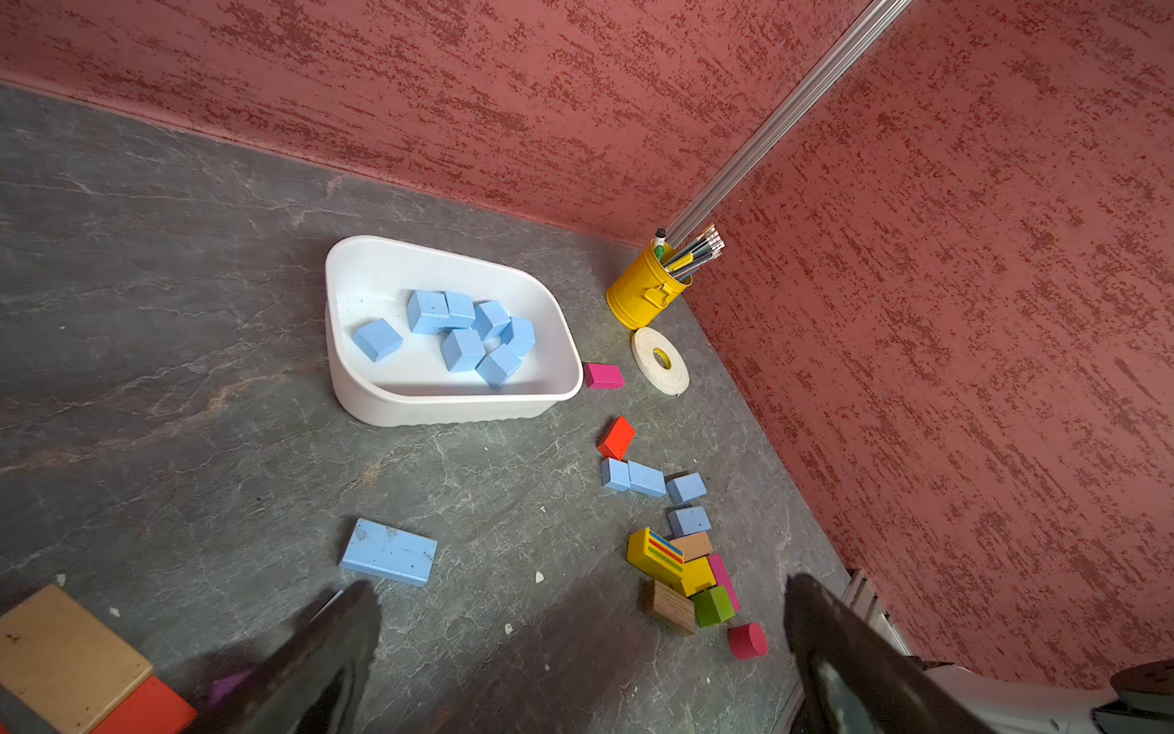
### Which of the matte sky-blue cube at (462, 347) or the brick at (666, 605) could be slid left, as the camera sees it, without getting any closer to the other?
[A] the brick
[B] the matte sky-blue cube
B

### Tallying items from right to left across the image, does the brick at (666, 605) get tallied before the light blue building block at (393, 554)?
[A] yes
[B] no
A

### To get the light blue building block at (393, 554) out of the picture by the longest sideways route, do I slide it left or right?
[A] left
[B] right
B

